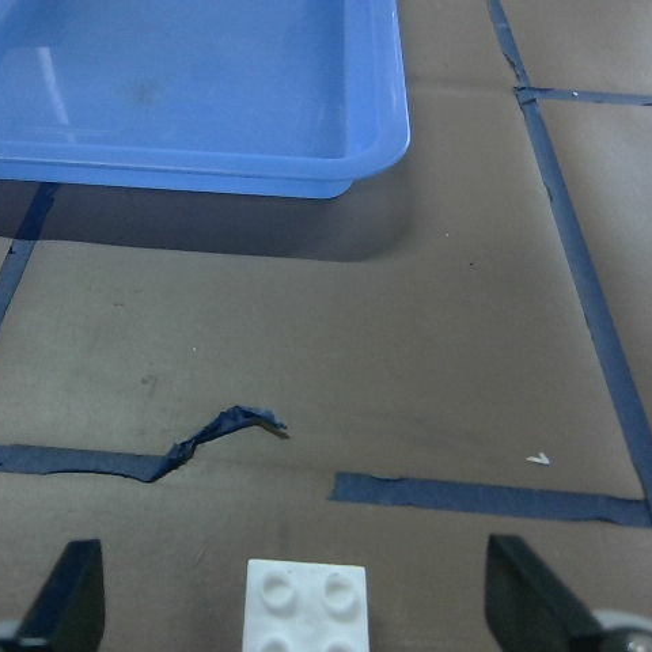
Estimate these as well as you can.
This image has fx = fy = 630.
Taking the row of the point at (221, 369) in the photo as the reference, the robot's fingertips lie below it.
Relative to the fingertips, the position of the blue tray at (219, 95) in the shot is higher.
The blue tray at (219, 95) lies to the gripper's left.
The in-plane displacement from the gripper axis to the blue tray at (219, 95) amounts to 0.026 meters to the left and 0.162 meters up.
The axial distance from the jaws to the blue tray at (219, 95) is 0.202 meters.
